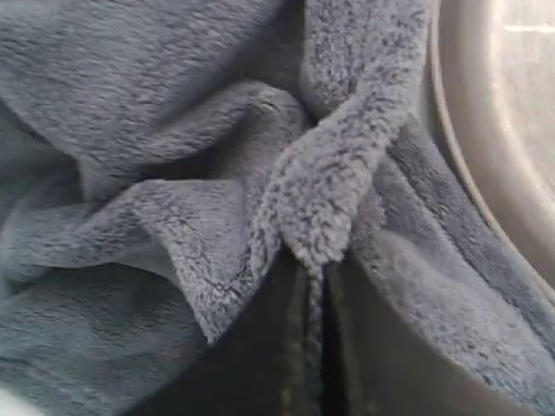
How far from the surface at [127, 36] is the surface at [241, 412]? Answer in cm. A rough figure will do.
About 15 cm.

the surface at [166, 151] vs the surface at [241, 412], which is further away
The surface at [166, 151] is the more distant one.

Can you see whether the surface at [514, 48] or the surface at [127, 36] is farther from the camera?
I'd go with the surface at [514, 48].

